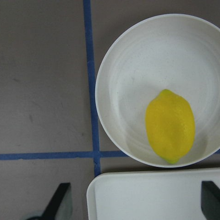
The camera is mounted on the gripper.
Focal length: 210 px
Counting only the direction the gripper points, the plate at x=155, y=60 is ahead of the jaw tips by 0.145 m.
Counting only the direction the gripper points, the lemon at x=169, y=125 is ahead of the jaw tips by 0.091 m.
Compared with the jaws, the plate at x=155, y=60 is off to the right.
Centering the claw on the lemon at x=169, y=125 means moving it 0.047 m to the right and 0.030 m up.
